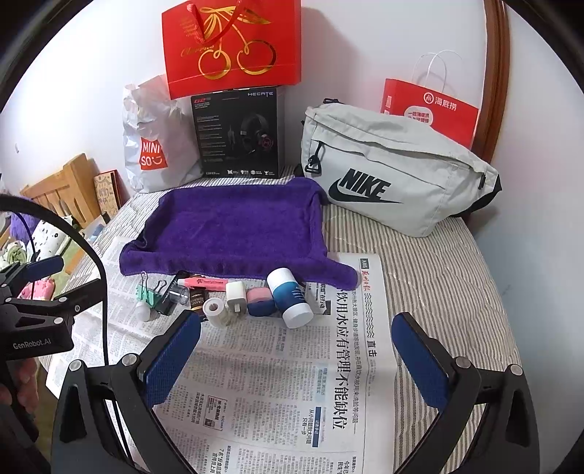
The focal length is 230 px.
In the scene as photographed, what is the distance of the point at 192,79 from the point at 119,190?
630mm

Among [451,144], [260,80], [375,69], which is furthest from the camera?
[375,69]

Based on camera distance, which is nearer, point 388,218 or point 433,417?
point 433,417

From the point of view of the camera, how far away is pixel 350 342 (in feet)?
0.834

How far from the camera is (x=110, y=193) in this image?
2.213 feet

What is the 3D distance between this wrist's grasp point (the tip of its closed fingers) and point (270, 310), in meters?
0.163

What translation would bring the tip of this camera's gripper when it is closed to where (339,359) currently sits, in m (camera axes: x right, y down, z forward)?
(0.048, 0.093, 0.108)

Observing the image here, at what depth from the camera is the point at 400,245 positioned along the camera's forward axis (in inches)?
15.06

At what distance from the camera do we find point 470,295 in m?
0.295

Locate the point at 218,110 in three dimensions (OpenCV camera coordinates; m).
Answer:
(-0.180, -0.317, 0.424)

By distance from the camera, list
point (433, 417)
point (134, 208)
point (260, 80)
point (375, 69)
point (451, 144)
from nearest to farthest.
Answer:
point (433, 417) → point (451, 144) → point (260, 80) → point (375, 69) → point (134, 208)

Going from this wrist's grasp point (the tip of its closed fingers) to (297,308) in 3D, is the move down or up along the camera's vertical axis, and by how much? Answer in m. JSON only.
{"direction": "down", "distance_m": 0.034}

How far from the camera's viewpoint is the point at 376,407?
0.193 m

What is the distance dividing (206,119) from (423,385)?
0.582 meters

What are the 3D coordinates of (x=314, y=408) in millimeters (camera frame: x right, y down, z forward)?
(19, 174, 197)

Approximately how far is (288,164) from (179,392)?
58.7cm

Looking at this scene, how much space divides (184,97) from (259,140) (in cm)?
25.9

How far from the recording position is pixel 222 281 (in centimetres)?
30.6

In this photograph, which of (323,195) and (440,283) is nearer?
(440,283)

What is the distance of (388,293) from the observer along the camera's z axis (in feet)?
1.006

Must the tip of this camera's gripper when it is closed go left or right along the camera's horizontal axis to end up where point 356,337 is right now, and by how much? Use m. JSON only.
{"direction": "right", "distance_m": 0.074}

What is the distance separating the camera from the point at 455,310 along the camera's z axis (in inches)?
10.94

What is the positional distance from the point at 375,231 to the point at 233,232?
26.4cm

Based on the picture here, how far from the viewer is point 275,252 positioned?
0.360 m

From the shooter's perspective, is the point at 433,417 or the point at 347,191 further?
the point at 347,191

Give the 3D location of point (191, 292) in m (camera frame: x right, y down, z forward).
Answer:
(-0.152, 0.065, 0.294)

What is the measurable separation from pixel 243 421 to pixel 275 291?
16.6 centimetres
